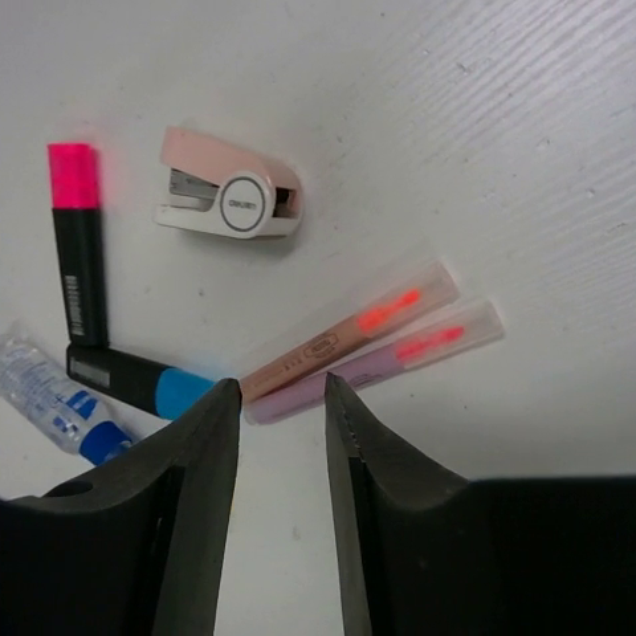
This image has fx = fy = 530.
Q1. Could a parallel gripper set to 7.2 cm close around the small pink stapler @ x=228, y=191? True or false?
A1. true

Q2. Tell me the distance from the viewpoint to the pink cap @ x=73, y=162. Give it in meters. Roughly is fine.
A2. 0.26 m

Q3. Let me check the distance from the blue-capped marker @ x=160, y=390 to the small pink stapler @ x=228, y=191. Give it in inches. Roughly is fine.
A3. 4 in

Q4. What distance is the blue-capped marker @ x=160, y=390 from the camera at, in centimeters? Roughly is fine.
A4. 25 cm

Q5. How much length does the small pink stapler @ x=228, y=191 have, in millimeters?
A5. 58 mm

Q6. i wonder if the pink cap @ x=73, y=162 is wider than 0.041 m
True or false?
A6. false

